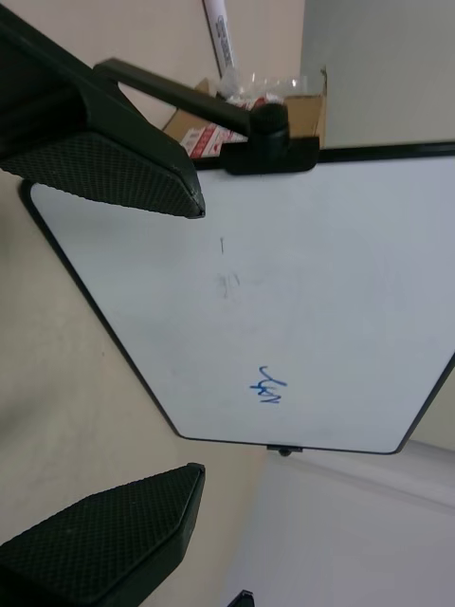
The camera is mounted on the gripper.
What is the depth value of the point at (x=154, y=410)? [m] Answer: Roughly 0.307 m from the viewpoint.
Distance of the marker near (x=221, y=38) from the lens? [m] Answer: I'd say 0.305 m.
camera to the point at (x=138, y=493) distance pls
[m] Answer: Approximately 0.089 m.
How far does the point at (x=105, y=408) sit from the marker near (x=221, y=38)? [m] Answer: Close to 0.303 m.
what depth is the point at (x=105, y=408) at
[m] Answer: It's roughly 0.244 m from the lens.
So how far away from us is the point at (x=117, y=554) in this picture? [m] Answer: Around 0.067 m.
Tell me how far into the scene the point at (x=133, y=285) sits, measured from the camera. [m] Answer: That's 0.189 m.
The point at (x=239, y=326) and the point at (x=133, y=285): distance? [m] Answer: Around 0.060 m.
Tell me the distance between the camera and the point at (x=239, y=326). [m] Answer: 0.205 m or so.
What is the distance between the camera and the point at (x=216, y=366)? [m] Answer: The depth is 0.240 m.
